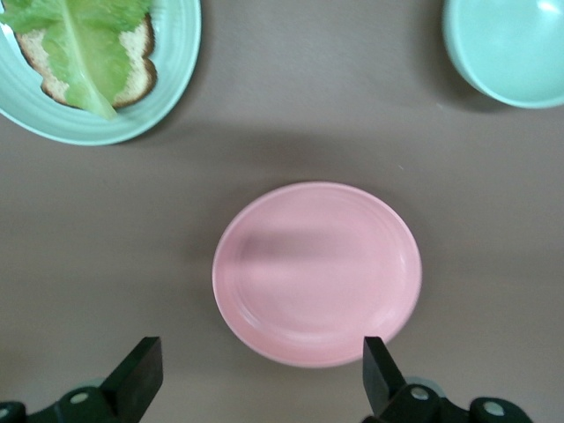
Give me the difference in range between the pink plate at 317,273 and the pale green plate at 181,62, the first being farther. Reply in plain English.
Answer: It's 7.3 centimetres farther away.
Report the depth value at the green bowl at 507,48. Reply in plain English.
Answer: About 27.3 centimetres.
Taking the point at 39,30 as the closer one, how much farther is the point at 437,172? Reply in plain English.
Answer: The point at 437,172 sits 5.8 centimetres further back.
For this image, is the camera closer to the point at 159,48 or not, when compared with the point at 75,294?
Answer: yes
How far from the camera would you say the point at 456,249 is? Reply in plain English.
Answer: Roughly 33.9 centimetres from the viewpoint.
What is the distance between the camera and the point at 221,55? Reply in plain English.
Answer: 28.3 centimetres or so.
